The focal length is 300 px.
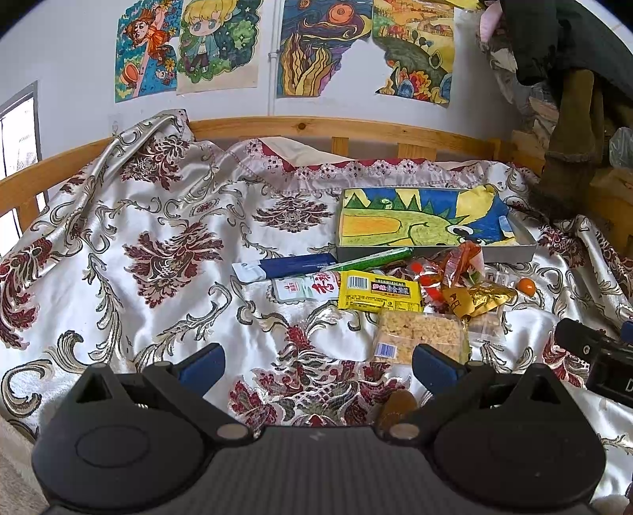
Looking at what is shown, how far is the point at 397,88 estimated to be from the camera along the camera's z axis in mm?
708

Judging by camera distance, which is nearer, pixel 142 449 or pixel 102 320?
pixel 142 449

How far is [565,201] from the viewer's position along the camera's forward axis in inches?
16.45

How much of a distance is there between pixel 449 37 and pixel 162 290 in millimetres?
978

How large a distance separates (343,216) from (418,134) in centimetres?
37.9

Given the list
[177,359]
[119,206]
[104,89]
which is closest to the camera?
[177,359]

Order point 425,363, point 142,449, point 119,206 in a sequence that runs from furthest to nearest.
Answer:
point 119,206 > point 425,363 > point 142,449

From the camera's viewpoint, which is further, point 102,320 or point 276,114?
point 276,114

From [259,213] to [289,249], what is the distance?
0.17 meters

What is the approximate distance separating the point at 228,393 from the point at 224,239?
26.2 cm

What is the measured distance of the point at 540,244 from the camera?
1.449ft

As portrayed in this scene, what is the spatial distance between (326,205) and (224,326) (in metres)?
0.41

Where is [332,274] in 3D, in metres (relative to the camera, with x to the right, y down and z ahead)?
(0.016, -0.001, 0.374)

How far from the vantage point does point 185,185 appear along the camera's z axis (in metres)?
0.56

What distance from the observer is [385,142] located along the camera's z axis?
737 millimetres

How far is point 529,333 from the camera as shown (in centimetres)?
27.3

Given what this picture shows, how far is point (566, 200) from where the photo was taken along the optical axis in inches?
16.40

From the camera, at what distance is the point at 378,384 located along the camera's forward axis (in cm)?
22.8

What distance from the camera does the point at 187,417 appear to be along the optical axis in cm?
6.2

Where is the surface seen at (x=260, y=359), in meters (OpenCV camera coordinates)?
(-0.055, 0.079, 0.263)

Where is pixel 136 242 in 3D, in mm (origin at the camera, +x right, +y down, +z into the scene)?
(-265, -48, 365)

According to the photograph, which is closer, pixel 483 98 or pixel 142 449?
pixel 142 449

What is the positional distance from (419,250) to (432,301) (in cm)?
8.9
